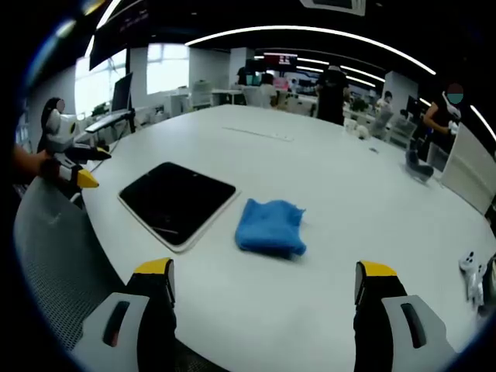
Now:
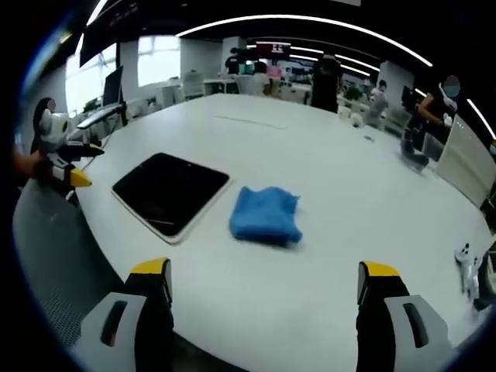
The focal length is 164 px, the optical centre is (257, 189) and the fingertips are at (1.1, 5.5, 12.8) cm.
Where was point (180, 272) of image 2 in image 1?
[184, 281]
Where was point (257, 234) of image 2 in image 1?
[262, 246]
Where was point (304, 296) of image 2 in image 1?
[305, 307]
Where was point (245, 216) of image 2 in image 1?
[250, 228]
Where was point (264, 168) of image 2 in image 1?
[270, 181]
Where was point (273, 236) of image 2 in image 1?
[277, 249]
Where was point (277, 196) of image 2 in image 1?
[283, 209]
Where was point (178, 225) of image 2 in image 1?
[184, 234]
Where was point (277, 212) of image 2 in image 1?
[282, 224]
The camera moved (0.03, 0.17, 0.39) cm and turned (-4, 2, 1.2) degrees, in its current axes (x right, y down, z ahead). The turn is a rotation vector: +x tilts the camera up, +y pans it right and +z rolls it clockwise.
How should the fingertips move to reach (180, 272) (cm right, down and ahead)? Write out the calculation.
Match in image 1: (184, 281)
Lens distortion: too large to triangulate
Estimated depth ≈ 15.8 cm
Right of the camera ≈ -9.1 cm
Down from the camera ≈ 9.7 cm
Offset = (right, down, depth) - fingertips = (-9.1, 9.7, 15.8) - (1.1, 5.5, 12.8) = (-10.2, 4.2, 3.0) cm
Between the fingers? no
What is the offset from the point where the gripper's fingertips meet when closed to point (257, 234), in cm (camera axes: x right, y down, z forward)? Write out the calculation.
Match in image 1: (262, 246)
Lens distortion: small
Without the rotation = (262, 246) rotated by (4, -2, -1.2) degrees = (257, 233)
Parallax in y = 233 - 234 = -1 px, too small to triangulate
Estimated depth ≈ 19.5 cm
Right of the camera = (x - centre x) · depth / focal length = (257 - 257) · 19.5 / 164 = 0.0 cm
Down from the camera = (y - centre y) · depth / focal length = (234 - 189) · 19.5 / 164 = 5.4 cm
Offset = (right, down, depth) - fingertips = (0.0, 5.4, 19.5) - (1.1, 5.5, 12.8) = (-1.1, -0.1, 6.7) cm
Between the fingers? no
